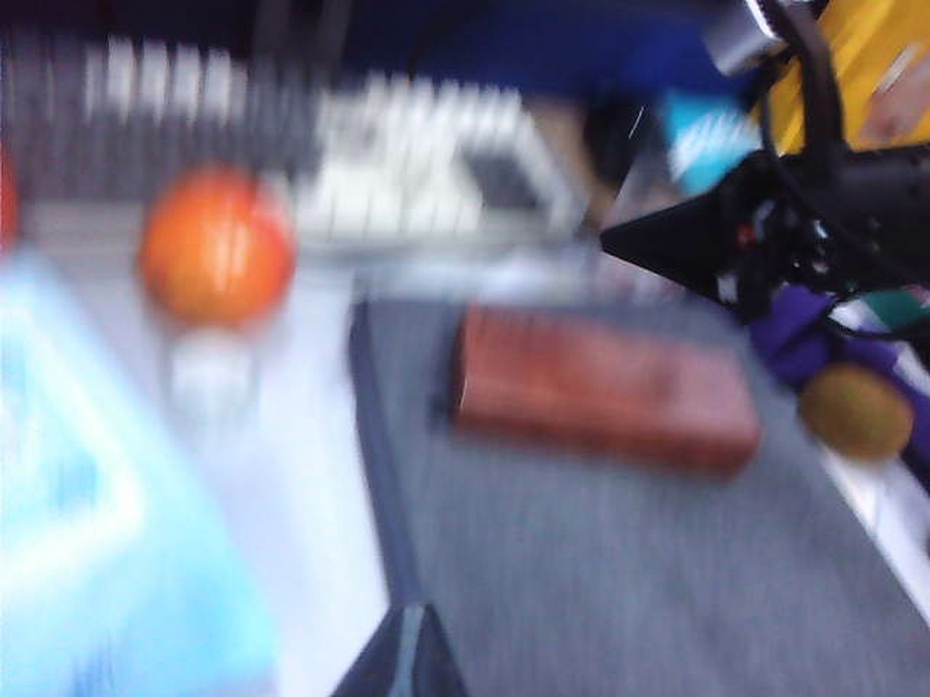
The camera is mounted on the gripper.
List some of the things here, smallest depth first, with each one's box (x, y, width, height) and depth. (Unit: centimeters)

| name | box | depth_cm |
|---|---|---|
| light blue plastic package | [0, 254, 276, 443] | 22.0 |
| orange ball | [0, 148, 19, 106] | 28.2 |
| dark gray mat | [369, 302, 561, 395] | 29.6 |
| orange ball | [138, 167, 157, 160] | 30.6 |
| reddish-brown rectangular box | [453, 306, 307, 170] | 32.4 |
| brown round object | [799, 363, 115, 99] | 44.1 |
| computer keyboard | [0, 33, 584, 218] | 44.5 |
| light blue plastic package | [663, 91, 97, 105] | 61.0 |
| yellow bag | [770, 0, 160, 151] | 63.2 |

